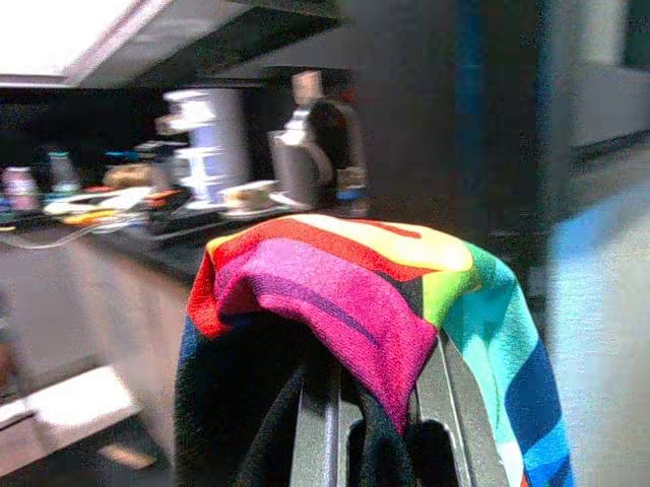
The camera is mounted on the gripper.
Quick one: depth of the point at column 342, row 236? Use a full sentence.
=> From the viewpoint of this photo, the point at column 342, row 236 is 8.9 cm away.
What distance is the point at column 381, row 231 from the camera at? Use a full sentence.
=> The point at column 381, row 231 sits 9.7 cm from the camera.
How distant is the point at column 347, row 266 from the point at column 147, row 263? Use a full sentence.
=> The distance of the point at column 147, row 263 from the point at column 347, row 266 is about 93.0 cm.
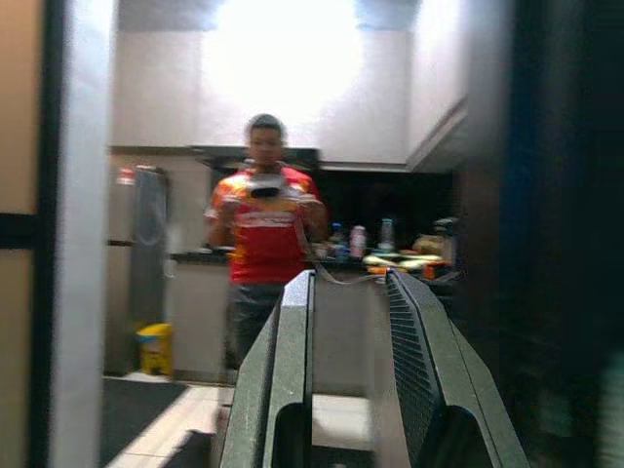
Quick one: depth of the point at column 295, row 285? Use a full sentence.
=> From the viewpoint of this photo, the point at column 295, row 285 is 9.6 cm away.
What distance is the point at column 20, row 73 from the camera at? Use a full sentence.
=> The point at column 20, row 73 sits 97.4 cm from the camera.
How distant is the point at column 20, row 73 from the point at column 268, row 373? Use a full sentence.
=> The distance of the point at column 268, row 373 from the point at column 20, row 73 is about 121.3 cm.
